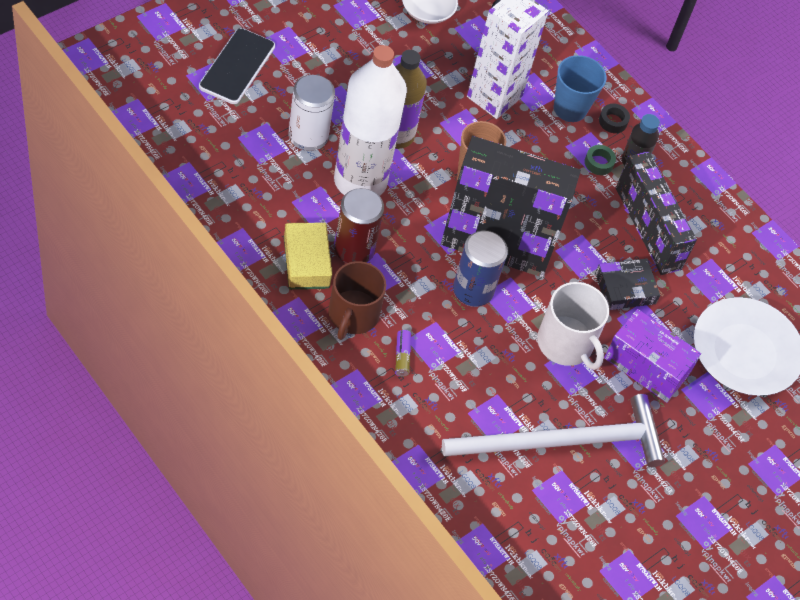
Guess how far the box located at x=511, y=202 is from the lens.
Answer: ~2.40 m.
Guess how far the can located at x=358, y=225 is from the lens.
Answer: ~2.41 m.
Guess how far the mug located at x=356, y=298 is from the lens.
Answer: ~2.47 m.
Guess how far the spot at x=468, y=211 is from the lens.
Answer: ~2.45 m.
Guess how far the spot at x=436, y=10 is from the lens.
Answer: ~2.80 m.
